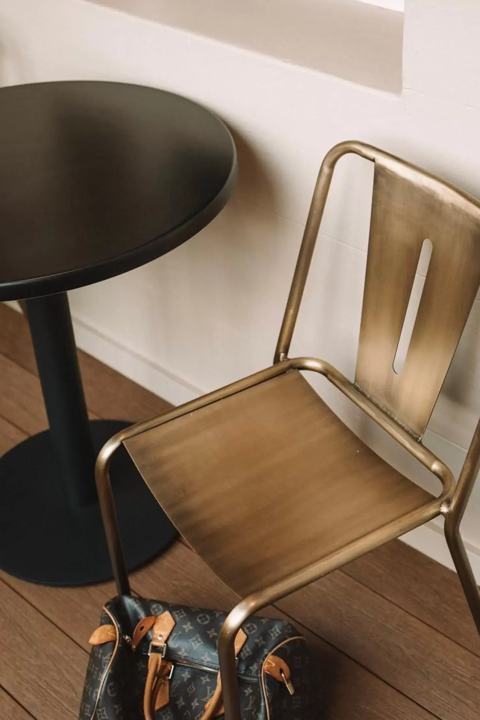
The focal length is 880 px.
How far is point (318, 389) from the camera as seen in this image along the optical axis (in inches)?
70.6

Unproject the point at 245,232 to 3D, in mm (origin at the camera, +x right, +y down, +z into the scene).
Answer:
(10, -252, 1751)

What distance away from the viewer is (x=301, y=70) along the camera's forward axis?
145cm

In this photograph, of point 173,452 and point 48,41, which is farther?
point 48,41

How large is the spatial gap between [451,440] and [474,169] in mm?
512

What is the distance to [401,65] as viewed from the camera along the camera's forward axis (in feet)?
4.64

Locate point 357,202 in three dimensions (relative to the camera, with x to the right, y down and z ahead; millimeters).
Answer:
(199, -267, 1502)

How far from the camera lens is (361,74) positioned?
141cm

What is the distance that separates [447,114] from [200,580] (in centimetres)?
100

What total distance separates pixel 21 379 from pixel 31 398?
0.09 meters

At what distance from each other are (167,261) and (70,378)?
1.27ft

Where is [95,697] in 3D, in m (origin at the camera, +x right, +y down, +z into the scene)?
(-0.23, 0.54, 1.41)

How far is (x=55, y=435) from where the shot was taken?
1.80 metres

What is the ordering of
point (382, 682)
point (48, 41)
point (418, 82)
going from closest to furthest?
1. point (418, 82)
2. point (382, 682)
3. point (48, 41)

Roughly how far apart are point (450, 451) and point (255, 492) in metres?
0.44

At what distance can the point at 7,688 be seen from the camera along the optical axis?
1.59 meters

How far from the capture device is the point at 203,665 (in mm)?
1399

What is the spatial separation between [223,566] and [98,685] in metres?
0.35

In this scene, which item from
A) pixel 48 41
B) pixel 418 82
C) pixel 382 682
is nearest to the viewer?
pixel 418 82

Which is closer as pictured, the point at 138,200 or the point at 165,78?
the point at 138,200

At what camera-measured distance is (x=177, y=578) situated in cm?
177

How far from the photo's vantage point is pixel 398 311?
4.55 ft
